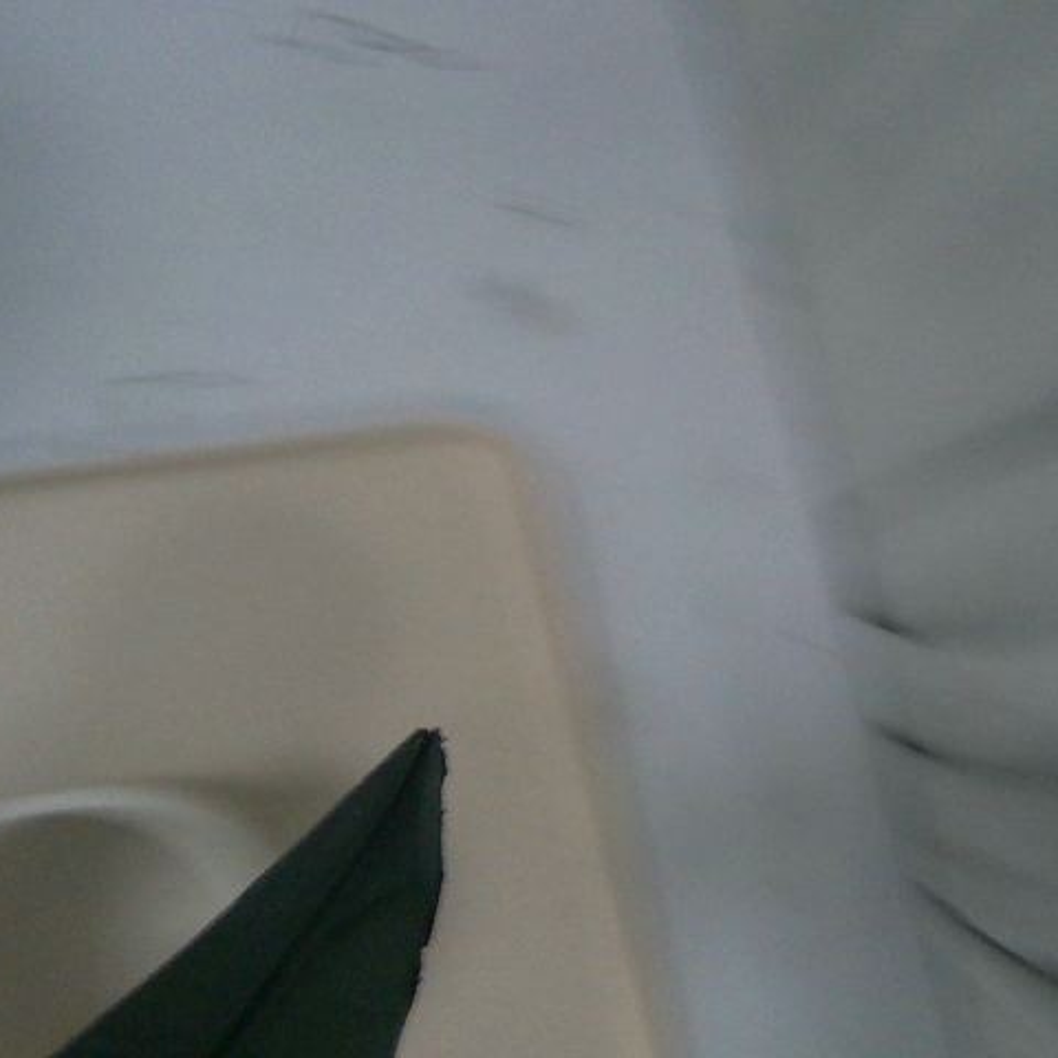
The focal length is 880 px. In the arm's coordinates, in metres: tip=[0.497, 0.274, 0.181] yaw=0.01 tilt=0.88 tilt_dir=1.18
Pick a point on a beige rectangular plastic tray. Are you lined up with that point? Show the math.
Beige rectangular plastic tray: pixel (234, 622)
Going straight down, the gripper lands at: (372, 754)
Error right in the picture ~ -0.052 m
Error up in the picture ~ 0.044 m
Picture right, in the arm's axes = (cos(yaw), sin(yaw)) = (cos(0.01), sin(0.01)) = (1.000, 0.010)
Picture up, in the arm's axes = (-sin(yaw), cos(yaw)) = (-0.010, 1.000)
Move = error right * picture right + error up * picture up = -0.052 * (1.000, 0.010) + 0.044 * (-0.010, 1.000) = (-0.052, 0.043) m
Goal = tip + move = (0.497, 0.274) + (-0.052, 0.043) = (0.445, 0.317) m
Distance to move = sqrt((-0.052)**2 + 0.043**2) = 0.067 m
Lined up (within 0.02 m)? 0.067 >= 0.02, so no
